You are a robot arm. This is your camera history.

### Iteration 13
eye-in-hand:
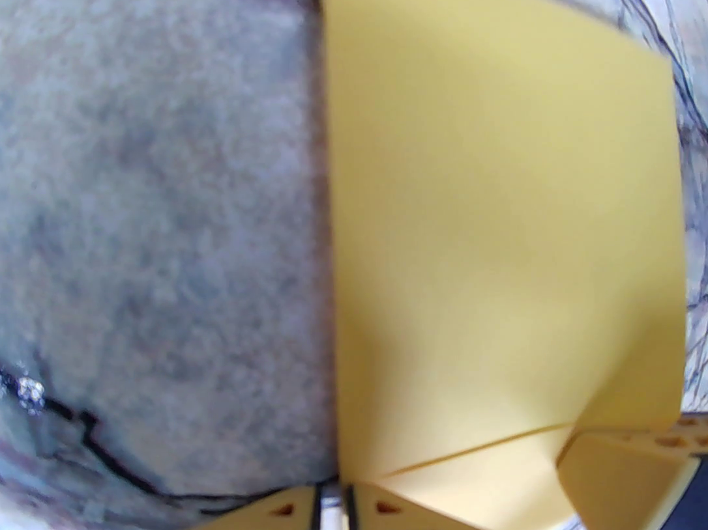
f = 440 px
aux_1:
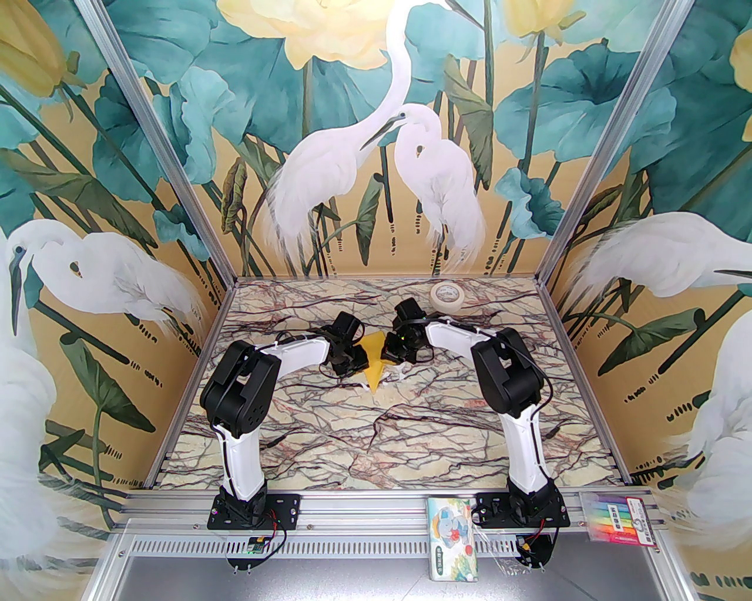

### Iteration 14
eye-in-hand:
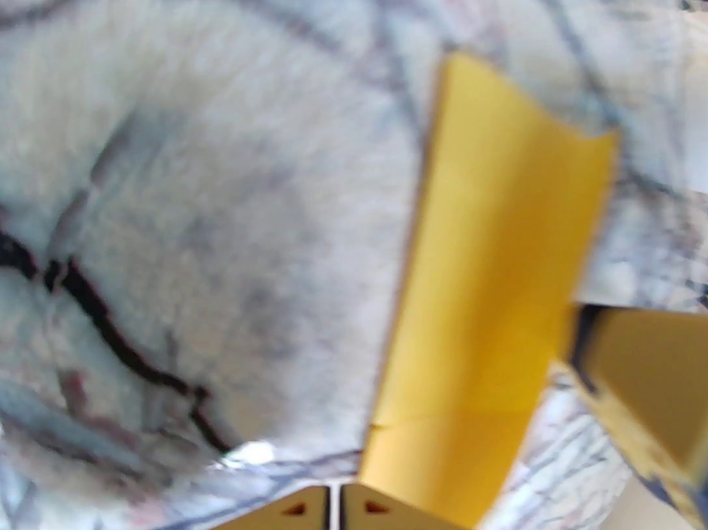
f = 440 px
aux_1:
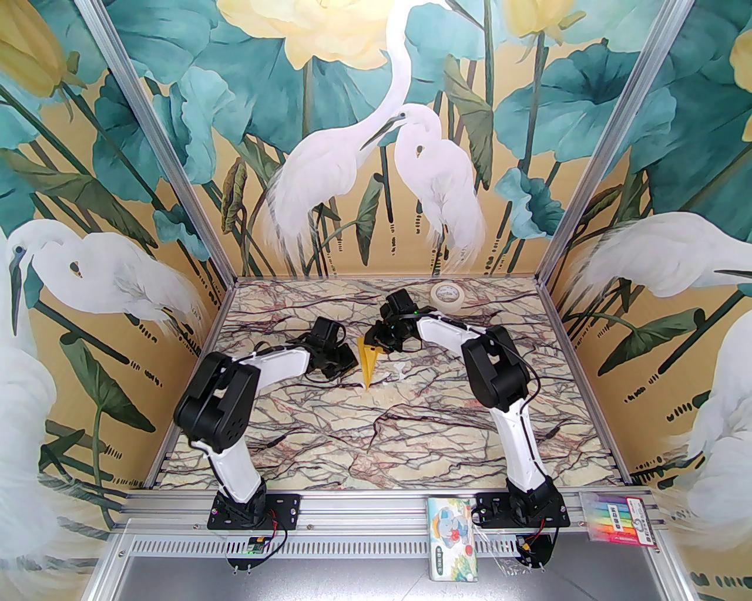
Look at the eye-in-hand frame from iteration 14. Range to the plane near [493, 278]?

0.13 m

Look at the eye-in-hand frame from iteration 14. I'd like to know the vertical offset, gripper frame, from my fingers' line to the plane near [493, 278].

0.03 m up

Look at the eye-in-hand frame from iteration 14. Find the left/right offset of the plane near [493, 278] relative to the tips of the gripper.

0.06 m right

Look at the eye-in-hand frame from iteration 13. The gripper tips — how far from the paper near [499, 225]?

0.07 m

